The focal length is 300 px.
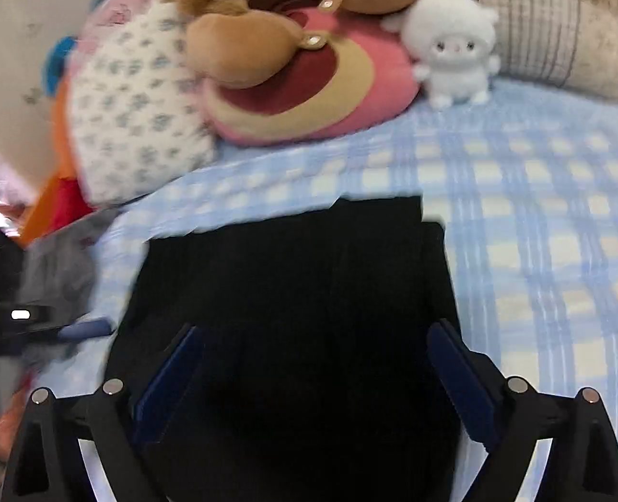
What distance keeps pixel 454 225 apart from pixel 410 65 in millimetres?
228

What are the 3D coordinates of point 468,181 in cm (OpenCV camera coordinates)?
(15.0, -6.5, 24.4)

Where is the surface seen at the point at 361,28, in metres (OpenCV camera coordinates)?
(0.063, -0.274, 0.282)

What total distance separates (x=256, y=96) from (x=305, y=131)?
8.1 cm

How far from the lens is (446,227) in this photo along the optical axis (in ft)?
0.752

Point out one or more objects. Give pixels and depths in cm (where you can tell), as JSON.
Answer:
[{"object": "floral pillow", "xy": [134, 109], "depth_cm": 42.5}, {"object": "pink round cushion", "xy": [317, 85], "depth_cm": 31.7}, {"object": "beige pillow", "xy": [546, 18]}, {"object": "small white plush", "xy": [451, 47], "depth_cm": 25.7}]

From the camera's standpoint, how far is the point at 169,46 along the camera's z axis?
0.399 meters

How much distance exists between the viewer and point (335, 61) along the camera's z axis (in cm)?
30.0

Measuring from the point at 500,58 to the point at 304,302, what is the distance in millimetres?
402

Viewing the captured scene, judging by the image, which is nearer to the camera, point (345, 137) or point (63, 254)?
point (345, 137)

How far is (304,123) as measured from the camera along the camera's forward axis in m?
0.350

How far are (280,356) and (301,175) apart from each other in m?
0.218

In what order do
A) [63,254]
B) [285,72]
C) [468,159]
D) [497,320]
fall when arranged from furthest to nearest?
[63,254] → [285,72] → [468,159] → [497,320]

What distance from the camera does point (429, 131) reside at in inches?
11.85

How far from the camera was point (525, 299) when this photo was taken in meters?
0.169

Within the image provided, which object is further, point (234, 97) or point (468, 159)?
point (234, 97)

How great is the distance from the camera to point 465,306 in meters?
0.188

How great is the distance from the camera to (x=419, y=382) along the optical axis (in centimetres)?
15.9
